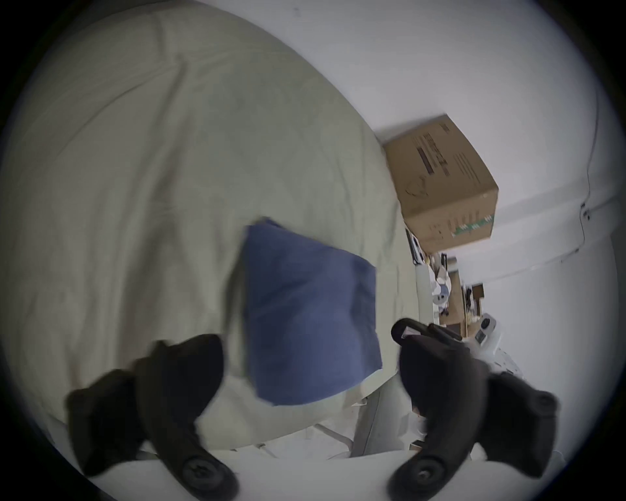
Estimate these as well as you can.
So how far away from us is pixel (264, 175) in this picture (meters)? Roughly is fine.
It's 0.22 meters away.
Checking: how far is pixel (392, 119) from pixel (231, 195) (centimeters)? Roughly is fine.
The distance is about 114 centimeters.
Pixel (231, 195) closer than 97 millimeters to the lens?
nope
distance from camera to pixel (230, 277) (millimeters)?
162 millimeters or so.
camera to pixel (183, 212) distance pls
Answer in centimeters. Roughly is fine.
Approximately 14 centimeters.
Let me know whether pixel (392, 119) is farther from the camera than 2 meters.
nope
